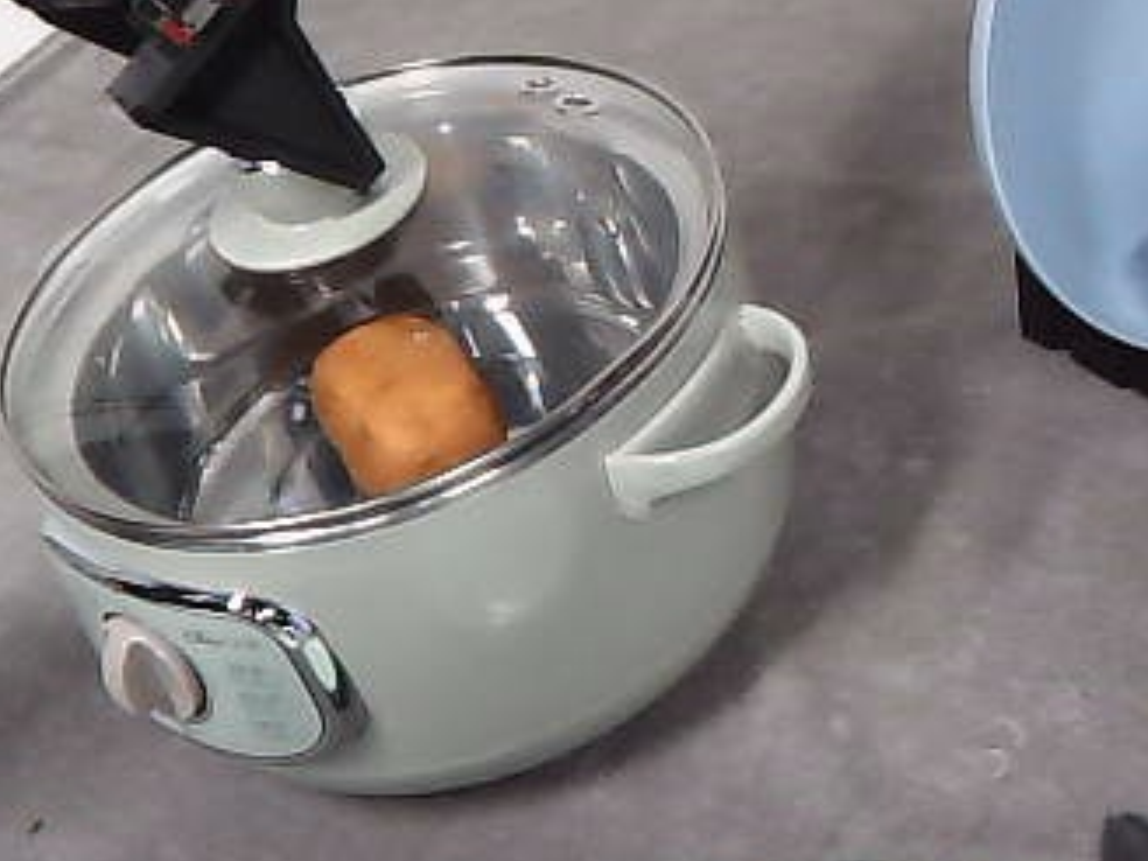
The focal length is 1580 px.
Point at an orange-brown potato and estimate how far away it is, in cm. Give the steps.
Pixel: (404, 407)
Edges: (330, 433), (470, 363)
Apparent span = √((470 − 330)² + (433 − 363)²) = 157 px
Actual span ≈ 5.4 cm
Distance from the camera = focal length × actual span / apparent span = 1580 × 5.4 / 157 = 54.3 cm
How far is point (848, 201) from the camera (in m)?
0.693
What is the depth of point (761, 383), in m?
0.468
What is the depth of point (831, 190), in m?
0.702
